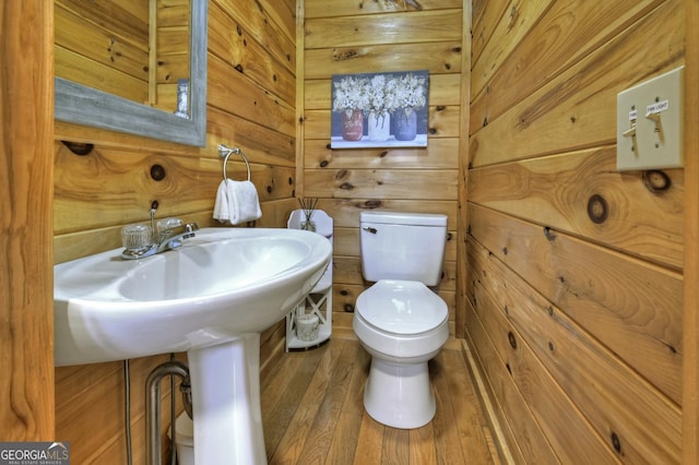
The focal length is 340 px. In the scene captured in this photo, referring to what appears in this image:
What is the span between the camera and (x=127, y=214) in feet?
2.88

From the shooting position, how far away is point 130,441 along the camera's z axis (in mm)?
798

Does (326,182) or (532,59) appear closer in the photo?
(532,59)

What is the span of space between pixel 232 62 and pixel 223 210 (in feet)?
1.99

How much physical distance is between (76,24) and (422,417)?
1.60 m

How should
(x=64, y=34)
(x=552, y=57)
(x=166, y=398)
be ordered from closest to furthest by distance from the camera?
1. (x=64, y=34)
2. (x=552, y=57)
3. (x=166, y=398)

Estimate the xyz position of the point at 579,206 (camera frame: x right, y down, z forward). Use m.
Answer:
(0.48, -0.05, 0.72)

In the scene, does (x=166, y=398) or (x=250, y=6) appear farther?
(x=250, y=6)

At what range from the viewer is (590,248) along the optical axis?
2.23ft

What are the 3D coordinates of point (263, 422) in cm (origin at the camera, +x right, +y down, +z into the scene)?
(-34, 76, 136)

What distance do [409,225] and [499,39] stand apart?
2.85ft

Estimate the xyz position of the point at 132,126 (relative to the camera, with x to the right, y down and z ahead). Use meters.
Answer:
(-0.54, -0.26, 0.85)

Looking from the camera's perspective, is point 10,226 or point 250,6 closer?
point 10,226

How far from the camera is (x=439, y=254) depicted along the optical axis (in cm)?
174

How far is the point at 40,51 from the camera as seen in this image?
358 mm

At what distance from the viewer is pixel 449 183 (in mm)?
1951

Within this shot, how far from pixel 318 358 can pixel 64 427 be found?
124 centimetres

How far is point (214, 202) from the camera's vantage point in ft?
4.20

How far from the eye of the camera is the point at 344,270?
2.09 metres

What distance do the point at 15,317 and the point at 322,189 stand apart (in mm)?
1760

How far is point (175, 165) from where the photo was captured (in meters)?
1.06

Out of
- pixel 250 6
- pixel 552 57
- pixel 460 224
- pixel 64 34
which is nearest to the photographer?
pixel 64 34

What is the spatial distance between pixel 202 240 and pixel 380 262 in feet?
3.35
